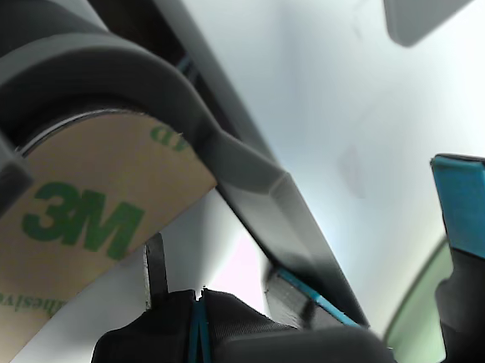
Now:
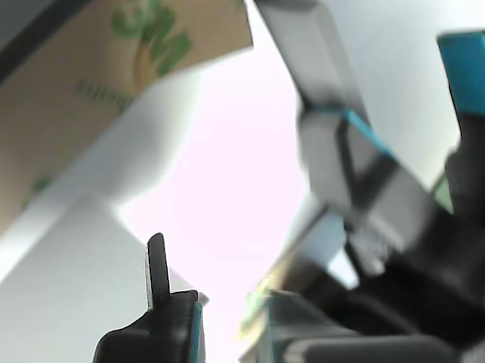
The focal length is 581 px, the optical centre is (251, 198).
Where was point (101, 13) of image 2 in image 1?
[7, 219]
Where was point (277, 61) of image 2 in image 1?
[237, 228]
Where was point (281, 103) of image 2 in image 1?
[245, 268]
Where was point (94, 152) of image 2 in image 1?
[28, 349]
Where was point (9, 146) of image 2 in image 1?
out of view
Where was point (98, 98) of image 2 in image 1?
[22, 303]
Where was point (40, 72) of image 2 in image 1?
out of view
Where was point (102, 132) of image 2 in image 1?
[32, 331]
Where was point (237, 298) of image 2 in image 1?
out of view
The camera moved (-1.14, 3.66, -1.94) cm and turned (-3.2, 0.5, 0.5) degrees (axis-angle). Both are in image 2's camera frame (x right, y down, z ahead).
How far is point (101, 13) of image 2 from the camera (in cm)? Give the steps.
Match in image 1: (7, 219)
Lens distortion: too large to triangulate
Estimated depth ≈ 10.8 cm
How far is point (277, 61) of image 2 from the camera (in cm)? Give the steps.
Match in image 1: (237, 228)
Lens distortion: small
With the camera's turn undone = (237, 228) rotated by (3.2, -0.5, -0.5) degrees = (232, 196)
Parallax in y = 196 - 61 = 135 px
Pixels from centre = 196 - 198 = -2 px
Depth = (focal length · move down - pixels from centre · move ahead) / parallax = (581 · 3.66 - (-2) · (-1.94)) / 135 = (2126.46 - 3.88) / 135 = 2122.58 / 135 = 15.7 cm
